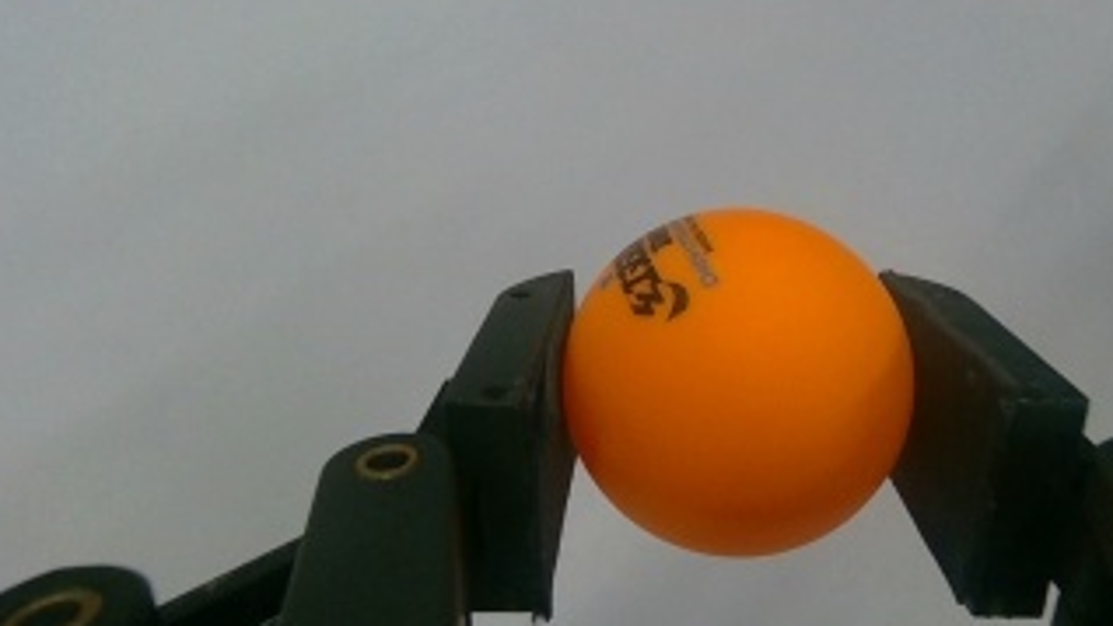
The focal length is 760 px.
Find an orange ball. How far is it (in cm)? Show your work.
Pixel: (736, 351)
Edges: (565, 382), (911, 382)
Apparent size = 911 - 565 = 346 px
True size ≈ 4.0 cm
Distance = focal length · true size / apparent size = 760 · 4.0 / 346 = 8.8 cm
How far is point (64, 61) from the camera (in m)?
0.232
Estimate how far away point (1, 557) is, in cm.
17.7
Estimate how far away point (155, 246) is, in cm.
21.4
